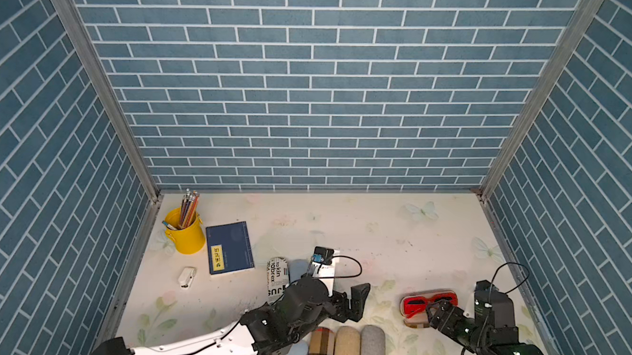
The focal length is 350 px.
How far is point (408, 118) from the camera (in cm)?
104.2
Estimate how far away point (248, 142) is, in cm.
110.8
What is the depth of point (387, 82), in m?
0.953
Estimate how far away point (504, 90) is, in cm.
98.1
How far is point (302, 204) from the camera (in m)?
1.210
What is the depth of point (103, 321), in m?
0.973
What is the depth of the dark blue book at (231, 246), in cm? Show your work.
Actual size ≈ 13.3 cm
Edge pixels: (209, 249), (253, 244)
Size in pixels = √((253 - 209)² + (249 - 244)²) = 44 px
Distance = focal length × actual size / size in pixels = 350 × 13.3 / 44 = 105.8 cm
